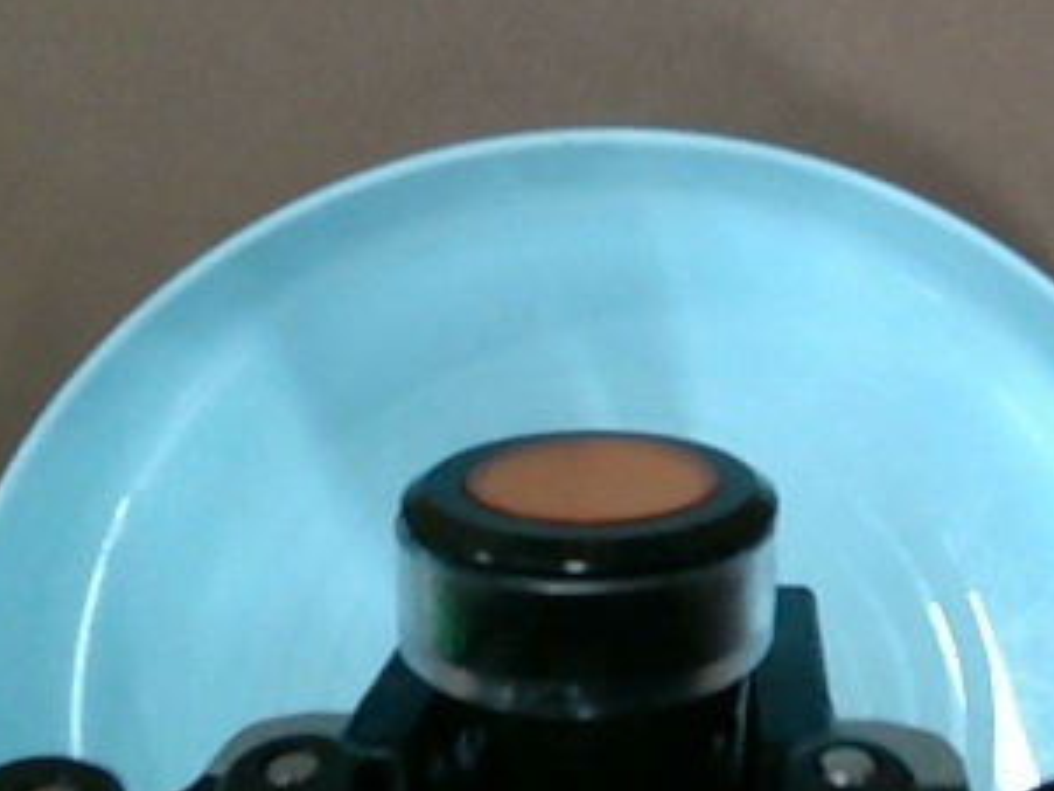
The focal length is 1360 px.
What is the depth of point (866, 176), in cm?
18.0
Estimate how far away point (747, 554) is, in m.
0.12
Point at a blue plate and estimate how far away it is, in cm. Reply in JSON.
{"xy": [197, 393], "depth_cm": 18.6}
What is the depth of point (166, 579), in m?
0.19
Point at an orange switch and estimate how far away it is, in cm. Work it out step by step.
Position in the image: (586, 593)
Opposite edges: (397, 577), (775, 577)
Apparent size = 775 - 397 = 378 px
Actual size: about 3.4 cm
Distance from the camera = focal length * actual size / apparent size = 1360 * 3.4 / 378 = 12.2 cm
